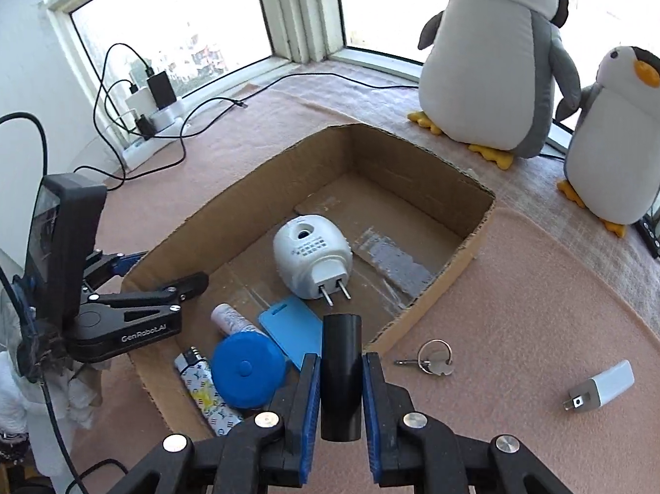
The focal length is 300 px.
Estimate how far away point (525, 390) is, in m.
0.183
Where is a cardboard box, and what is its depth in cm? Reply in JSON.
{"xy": [413, 217], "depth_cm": 26.4}
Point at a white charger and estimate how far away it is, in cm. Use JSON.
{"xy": [313, 254], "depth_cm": 19.1}
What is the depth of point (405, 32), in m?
0.390
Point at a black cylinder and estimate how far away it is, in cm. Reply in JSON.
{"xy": [340, 358], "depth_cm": 11.7}
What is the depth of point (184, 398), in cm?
17.7
